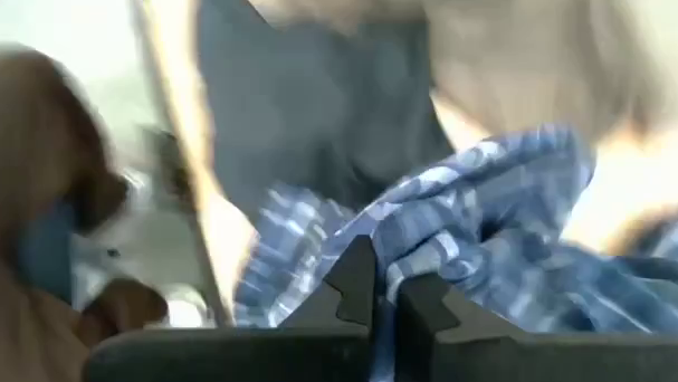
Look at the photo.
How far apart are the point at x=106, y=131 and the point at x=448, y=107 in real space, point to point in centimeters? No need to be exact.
132 centimeters
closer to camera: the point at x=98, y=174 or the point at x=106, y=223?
The point at x=98, y=174
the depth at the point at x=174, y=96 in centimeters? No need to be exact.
41 centimeters
